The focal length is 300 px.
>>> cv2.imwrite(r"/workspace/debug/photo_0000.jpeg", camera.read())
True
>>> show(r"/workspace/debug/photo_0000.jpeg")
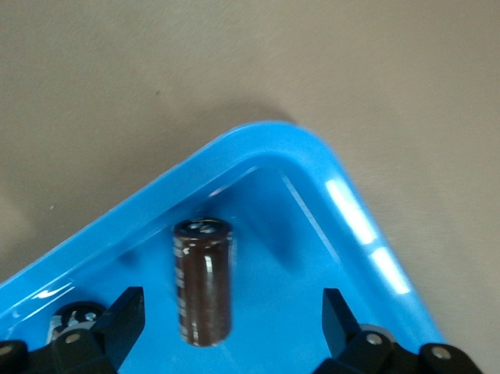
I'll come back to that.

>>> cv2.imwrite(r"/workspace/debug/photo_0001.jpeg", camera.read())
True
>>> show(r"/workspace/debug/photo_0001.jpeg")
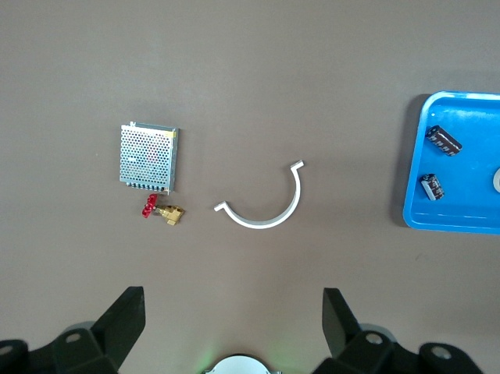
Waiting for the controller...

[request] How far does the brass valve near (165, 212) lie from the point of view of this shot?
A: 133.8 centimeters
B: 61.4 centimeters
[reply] B
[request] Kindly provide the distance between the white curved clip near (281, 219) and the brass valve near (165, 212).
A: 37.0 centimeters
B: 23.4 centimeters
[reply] B
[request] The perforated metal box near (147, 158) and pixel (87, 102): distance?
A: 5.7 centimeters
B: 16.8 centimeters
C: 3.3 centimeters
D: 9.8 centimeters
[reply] B
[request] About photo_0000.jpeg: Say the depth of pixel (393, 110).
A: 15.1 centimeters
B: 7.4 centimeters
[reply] A
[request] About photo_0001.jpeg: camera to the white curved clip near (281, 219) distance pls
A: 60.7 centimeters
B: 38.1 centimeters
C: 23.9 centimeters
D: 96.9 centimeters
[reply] A
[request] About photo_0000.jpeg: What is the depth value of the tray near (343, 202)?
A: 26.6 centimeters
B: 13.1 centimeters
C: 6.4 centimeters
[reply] B
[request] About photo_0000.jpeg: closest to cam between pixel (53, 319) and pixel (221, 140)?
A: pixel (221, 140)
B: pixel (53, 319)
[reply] A
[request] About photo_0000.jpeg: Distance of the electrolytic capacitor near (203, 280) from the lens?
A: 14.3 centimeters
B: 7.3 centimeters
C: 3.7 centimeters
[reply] A
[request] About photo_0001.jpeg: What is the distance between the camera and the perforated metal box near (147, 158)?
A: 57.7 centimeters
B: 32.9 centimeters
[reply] A
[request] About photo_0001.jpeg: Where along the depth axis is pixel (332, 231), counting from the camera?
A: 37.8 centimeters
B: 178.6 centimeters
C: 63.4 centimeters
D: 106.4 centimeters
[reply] C
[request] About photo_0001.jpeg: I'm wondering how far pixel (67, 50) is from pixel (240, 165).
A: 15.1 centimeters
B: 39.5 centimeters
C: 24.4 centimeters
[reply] B
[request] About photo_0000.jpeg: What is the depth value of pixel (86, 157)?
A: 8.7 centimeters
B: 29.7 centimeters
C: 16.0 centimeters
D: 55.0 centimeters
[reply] C
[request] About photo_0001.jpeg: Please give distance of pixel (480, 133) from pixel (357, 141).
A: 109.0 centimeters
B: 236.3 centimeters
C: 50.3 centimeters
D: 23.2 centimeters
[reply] D
